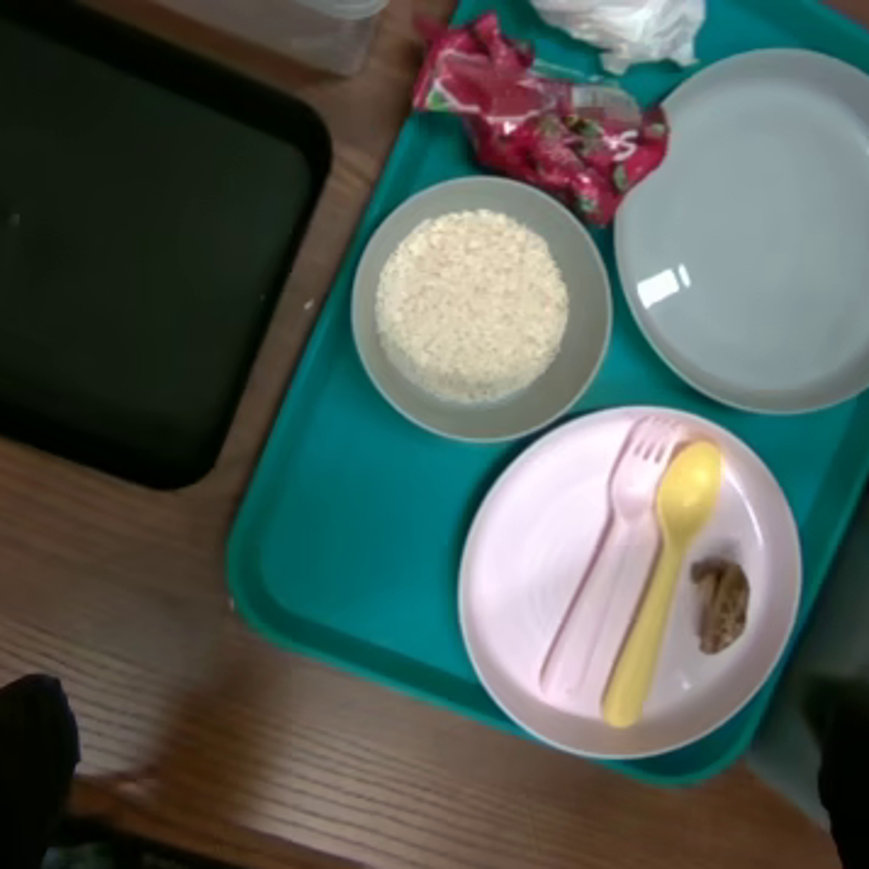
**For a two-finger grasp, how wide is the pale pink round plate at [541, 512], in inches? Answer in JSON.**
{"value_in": 7.3}

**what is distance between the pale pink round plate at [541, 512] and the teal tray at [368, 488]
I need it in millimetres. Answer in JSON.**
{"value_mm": 91}

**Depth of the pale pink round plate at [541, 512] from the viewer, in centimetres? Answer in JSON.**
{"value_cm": 41.6}

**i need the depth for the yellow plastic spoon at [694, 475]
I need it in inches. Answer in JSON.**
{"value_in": 16.4}

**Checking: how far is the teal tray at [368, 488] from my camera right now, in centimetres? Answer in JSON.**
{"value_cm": 40.5}

